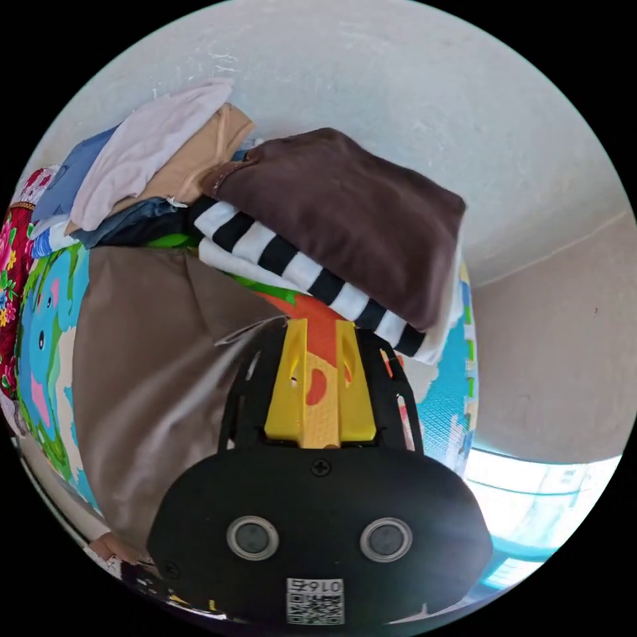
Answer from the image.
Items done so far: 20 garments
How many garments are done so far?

20 garments are done so far.

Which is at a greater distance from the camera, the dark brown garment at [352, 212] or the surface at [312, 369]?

surface at [312, 369]

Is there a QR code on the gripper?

Yes, there is one.

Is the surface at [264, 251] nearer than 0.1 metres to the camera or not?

no

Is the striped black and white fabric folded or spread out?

Folded

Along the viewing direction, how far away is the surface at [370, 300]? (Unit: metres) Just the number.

0.268

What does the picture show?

A black and yellow gripper is over a colourful patterned surface with stacks of clothes and a brown garment laid out beside a pale wall.

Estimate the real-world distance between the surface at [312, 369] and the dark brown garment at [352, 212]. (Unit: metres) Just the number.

0.248

